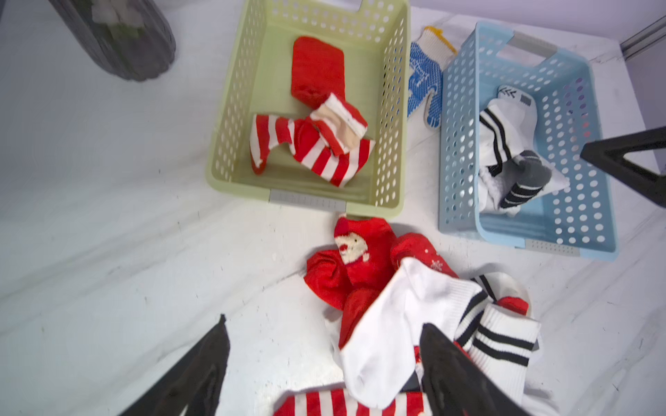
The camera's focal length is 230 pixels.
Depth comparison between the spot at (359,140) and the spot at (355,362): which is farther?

the spot at (359,140)

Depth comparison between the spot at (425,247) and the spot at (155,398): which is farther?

the spot at (425,247)

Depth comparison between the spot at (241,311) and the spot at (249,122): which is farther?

the spot at (249,122)

